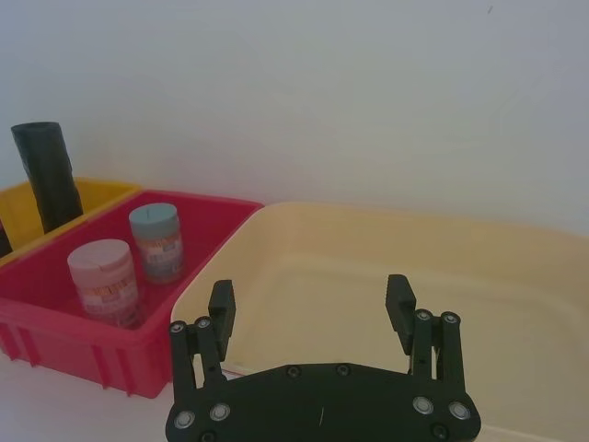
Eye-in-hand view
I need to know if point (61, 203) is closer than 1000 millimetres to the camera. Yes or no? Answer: yes
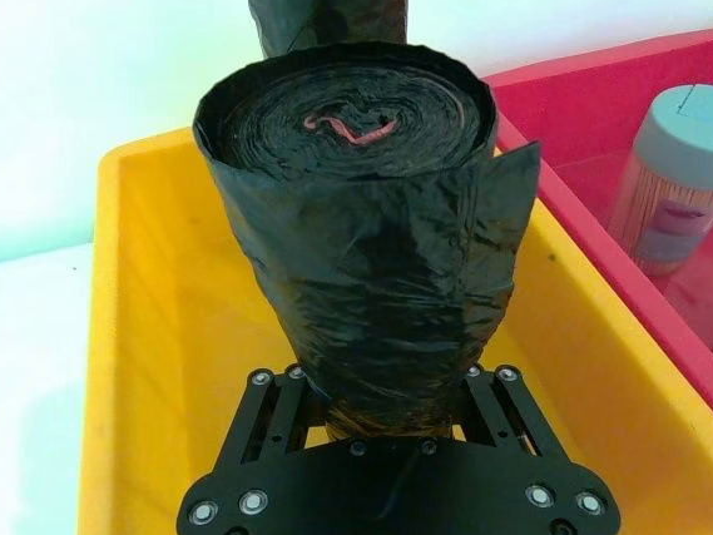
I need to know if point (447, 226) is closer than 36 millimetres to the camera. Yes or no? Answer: no
